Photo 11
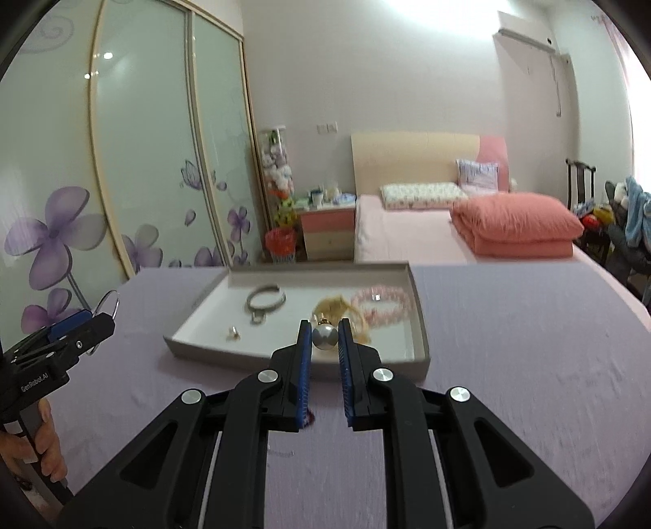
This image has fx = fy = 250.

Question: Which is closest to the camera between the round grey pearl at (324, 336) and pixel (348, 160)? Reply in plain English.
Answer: Pretty sure it's the round grey pearl at (324, 336).

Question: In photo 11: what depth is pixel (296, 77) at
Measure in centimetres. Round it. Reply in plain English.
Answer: It's 182 centimetres away.

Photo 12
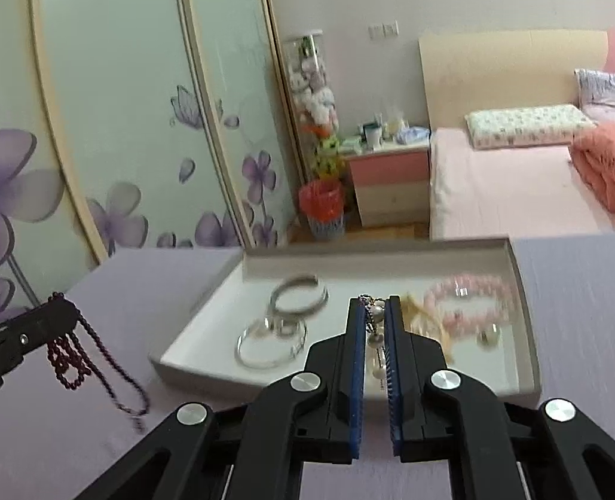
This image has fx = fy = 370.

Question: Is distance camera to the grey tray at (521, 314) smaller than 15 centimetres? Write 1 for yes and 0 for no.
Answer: 0

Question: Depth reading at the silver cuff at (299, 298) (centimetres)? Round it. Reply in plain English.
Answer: Roughly 41 centimetres from the viewpoint.

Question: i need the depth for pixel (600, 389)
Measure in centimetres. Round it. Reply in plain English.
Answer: It's roughly 19 centimetres from the lens.

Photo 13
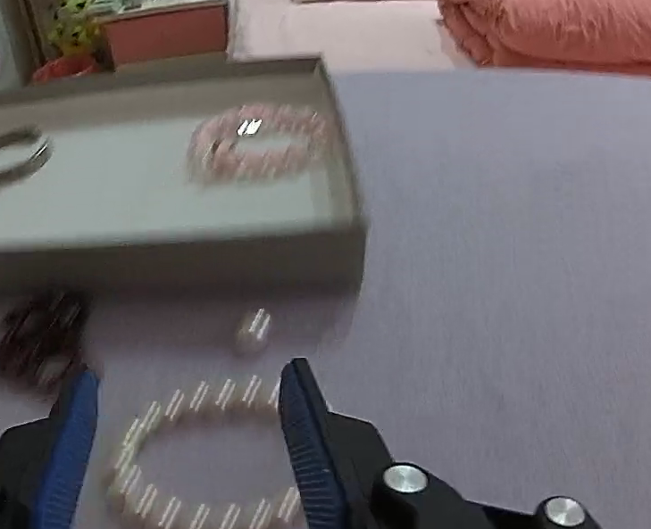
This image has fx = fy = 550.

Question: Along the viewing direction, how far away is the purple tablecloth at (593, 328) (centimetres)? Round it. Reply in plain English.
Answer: It's about 23 centimetres away.

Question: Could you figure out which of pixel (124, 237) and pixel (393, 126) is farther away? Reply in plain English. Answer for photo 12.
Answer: I'd go with pixel (393, 126).

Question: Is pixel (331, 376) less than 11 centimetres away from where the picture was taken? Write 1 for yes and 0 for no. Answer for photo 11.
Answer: 0

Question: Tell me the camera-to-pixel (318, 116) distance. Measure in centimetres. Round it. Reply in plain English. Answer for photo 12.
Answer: 208 centimetres from the camera.

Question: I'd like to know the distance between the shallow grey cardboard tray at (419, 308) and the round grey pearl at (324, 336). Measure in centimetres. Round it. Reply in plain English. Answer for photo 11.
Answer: roughly 20 centimetres

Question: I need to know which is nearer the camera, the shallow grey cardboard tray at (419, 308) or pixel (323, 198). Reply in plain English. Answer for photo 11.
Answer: That's the shallow grey cardboard tray at (419, 308).

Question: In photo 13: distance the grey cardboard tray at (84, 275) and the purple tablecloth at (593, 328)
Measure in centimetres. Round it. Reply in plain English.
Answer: I get 23 centimetres.

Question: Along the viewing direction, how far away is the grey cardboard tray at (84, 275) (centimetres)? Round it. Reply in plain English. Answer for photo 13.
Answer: 22 centimetres from the camera.

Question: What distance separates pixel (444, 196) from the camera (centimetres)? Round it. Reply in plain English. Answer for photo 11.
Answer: I'd estimate 166 centimetres.

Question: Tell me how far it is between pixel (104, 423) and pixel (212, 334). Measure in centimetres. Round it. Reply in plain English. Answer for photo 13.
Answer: I get 6 centimetres.

